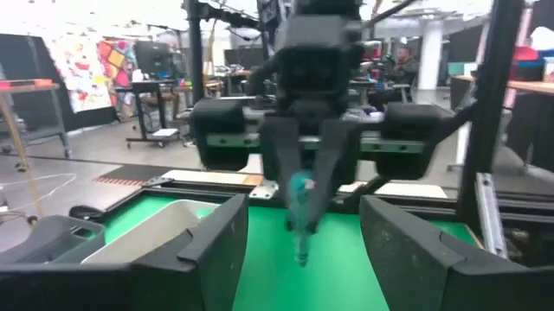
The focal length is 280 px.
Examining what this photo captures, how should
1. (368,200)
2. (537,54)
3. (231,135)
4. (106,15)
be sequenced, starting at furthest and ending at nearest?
1. (106,15)
2. (537,54)
3. (231,135)
4. (368,200)

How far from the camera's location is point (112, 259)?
37.4cm

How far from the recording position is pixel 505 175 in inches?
109.79

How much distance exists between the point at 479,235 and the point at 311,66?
49.3 centimetres

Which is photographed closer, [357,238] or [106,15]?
[357,238]

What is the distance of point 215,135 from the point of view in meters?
0.226

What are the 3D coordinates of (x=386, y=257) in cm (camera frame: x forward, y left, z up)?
(8.5, -3.3, -3.0)

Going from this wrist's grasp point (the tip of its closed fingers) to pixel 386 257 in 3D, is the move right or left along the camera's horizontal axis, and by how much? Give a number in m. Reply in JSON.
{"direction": "right", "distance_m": 0.022}

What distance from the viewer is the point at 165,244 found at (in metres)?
0.066

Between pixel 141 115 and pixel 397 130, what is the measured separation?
4460mm

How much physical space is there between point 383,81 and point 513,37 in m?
3.801

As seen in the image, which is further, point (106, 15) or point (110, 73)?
point (110, 73)

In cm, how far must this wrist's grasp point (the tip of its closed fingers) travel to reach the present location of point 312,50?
12.0

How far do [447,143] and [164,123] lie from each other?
416.0 cm

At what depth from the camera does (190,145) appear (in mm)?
4107

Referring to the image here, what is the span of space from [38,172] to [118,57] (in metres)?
3.145

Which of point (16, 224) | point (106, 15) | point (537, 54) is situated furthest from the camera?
point (106, 15)

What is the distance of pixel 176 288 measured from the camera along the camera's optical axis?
1.85 inches

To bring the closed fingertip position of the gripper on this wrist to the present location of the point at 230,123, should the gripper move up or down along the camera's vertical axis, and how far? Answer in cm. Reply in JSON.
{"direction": "up", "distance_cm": 4.6}

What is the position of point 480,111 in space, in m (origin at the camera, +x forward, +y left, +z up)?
(0.470, -0.341, 0.078)

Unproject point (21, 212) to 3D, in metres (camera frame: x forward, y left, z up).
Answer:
(2.357, 2.192, -0.459)

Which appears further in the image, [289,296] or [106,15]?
[106,15]

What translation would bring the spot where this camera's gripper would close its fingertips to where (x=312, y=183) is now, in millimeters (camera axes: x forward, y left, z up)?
(64, -10, 3)

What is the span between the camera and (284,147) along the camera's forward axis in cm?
19.5

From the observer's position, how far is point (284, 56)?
193 millimetres

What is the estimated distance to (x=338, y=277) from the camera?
0.409m

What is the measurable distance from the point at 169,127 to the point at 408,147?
481.0 cm
